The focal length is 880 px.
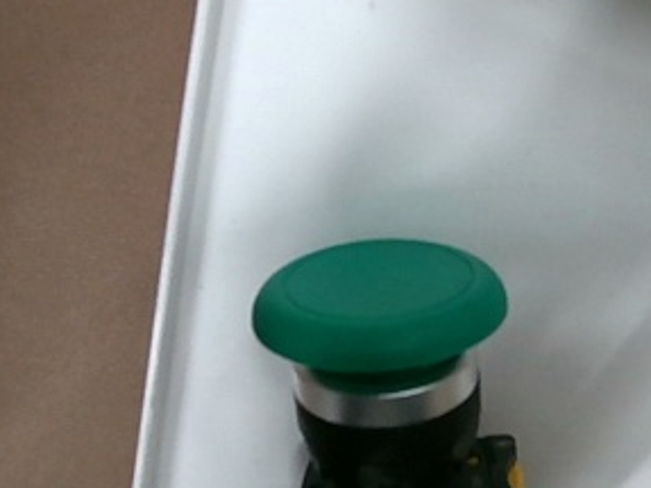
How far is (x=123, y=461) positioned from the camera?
0.895 ft

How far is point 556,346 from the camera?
162 millimetres

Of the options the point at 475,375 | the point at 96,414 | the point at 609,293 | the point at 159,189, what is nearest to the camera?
the point at 475,375

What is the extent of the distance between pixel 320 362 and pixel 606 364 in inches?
2.55

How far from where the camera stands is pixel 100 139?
0.241 meters

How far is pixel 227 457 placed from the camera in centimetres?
16.2

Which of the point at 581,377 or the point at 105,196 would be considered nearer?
the point at 581,377

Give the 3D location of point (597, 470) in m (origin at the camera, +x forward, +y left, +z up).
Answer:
(0.172, -0.055, -0.046)

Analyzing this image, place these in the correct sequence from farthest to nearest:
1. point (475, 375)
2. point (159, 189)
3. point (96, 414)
point (96, 414)
point (159, 189)
point (475, 375)

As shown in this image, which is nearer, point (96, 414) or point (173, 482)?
point (173, 482)

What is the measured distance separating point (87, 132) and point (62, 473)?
0.104 meters

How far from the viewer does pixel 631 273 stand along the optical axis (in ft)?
0.510

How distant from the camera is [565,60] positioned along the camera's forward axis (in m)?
0.145

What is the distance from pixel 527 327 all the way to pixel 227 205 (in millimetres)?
59

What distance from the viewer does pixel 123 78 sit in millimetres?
235

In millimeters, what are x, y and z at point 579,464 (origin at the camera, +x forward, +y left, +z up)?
(172, -51, -44)

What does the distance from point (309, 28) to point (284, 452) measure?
7.5 centimetres

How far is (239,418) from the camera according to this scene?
160 millimetres

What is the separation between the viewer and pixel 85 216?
0.814ft

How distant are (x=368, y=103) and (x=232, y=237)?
1.25 inches

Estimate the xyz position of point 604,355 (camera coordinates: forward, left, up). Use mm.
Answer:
(162, -53, -21)

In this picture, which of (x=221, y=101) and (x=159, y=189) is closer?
(x=221, y=101)

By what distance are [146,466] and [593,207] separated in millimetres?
90
